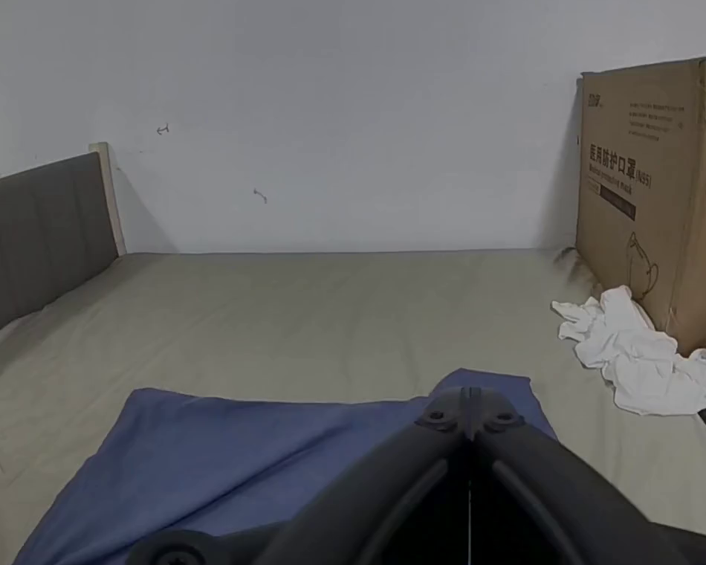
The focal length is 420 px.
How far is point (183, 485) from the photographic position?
1.615ft

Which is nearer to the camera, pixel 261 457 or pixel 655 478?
pixel 655 478

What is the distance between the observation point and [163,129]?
124.0 centimetres

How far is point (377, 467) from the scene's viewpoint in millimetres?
82

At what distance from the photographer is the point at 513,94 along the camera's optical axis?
3.200 feet

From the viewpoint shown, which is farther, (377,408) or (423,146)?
(423,146)

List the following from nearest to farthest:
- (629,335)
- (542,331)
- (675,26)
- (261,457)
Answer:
(261,457), (629,335), (542,331), (675,26)

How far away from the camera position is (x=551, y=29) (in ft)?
2.880

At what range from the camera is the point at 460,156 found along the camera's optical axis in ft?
3.536

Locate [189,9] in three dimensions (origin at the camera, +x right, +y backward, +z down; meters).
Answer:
(-0.554, -1.070, -0.782)

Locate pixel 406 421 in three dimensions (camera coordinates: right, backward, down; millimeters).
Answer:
(65, -560, 190)

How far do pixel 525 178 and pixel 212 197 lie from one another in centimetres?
94.6

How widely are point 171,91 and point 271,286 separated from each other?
0.714 metres

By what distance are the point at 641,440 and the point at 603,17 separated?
1.044 m

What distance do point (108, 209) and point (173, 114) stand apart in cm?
41.3

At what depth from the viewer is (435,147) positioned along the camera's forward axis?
108.3 cm

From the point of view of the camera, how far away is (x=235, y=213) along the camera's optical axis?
129.4 centimetres

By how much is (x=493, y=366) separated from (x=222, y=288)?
692 mm

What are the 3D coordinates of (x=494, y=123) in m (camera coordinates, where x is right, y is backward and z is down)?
(0.366, -1.020, -0.424)

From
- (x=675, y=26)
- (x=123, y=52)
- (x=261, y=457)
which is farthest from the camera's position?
(x=123, y=52)

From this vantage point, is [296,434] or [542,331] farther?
[542,331]

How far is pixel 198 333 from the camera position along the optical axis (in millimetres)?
854

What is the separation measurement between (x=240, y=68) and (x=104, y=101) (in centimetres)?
56.4
